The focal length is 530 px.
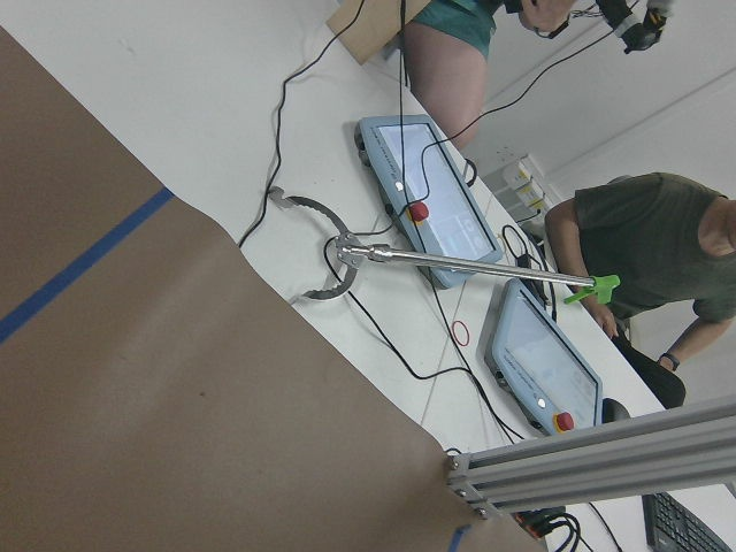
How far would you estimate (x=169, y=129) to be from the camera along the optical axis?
63.1 centimetres

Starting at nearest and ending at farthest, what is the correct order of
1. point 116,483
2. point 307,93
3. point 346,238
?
point 116,483, point 346,238, point 307,93

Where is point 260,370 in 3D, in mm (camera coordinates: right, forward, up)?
(-94, 467, -80)

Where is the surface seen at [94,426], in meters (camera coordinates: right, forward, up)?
(-0.180, 0.352, -0.097)

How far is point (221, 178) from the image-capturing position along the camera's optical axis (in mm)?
662

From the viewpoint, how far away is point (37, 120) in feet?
1.303

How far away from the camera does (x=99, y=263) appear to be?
39.3 centimetres

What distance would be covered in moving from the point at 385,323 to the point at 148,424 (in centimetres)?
43.6

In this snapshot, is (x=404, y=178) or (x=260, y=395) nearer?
(x=260, y=395)

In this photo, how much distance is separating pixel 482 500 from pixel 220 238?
0.395 m

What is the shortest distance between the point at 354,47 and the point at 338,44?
3.1 centimetres

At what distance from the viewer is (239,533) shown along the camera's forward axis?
39.8cm

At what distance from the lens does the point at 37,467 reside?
0.319m

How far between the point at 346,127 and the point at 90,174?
553 millimetres

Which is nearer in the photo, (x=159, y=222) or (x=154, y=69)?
(x=159, y=222)

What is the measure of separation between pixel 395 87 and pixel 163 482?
924mm

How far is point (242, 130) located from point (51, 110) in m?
0.330

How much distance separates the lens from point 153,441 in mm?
376

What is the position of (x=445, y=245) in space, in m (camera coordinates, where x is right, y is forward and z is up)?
(0.128, 0.886, 0.056)

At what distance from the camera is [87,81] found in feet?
1.874

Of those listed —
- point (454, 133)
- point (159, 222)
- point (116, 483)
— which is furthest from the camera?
point (454, 133)

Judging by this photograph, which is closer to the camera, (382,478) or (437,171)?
(382,478)

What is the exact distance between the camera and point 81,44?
58.2cm
